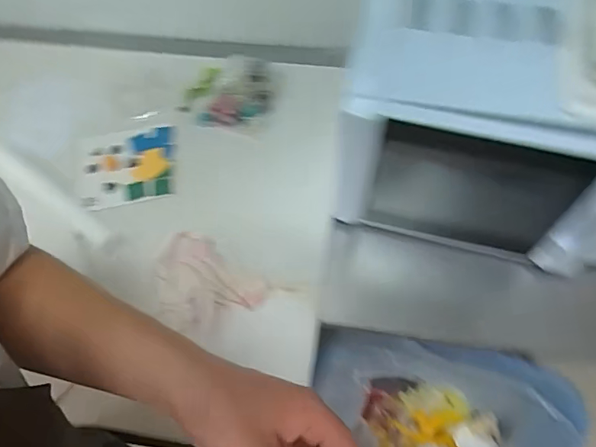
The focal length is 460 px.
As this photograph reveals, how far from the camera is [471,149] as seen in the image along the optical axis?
0.534 metres

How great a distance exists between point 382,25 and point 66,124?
0.631 m

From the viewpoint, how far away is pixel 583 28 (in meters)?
0.564

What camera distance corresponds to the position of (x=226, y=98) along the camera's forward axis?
86.7cm

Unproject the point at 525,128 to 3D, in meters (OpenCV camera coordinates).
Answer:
(0.248, -0.103, 0.508)

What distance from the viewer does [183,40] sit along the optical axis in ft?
3.423

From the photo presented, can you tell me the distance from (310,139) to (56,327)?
53.2cm

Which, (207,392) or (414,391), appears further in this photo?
(414,391)

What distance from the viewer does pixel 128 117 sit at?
91.3cm

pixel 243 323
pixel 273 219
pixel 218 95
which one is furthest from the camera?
pixel 218 95

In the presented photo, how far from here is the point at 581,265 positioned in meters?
0.666

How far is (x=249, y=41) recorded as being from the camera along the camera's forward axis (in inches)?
39.71

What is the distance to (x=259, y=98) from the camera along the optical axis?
864mm

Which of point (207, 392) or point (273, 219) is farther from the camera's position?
point (273, 219)

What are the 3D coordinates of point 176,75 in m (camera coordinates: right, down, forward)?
(-0.247, -0.300, 0.951)

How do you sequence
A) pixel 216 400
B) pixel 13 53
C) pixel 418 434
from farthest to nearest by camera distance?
pixel 418 434, pixel 13 53, pixel 216 400

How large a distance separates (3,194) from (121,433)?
1.270 feet

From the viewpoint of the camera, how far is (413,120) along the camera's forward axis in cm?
51.6

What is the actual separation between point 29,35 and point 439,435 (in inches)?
52.41

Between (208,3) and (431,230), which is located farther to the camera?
(208,3)

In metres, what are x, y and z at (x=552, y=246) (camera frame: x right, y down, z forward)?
(0.348, 0.032, 0.631)

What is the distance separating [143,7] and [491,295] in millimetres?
879

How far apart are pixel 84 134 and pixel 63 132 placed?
0.131ft
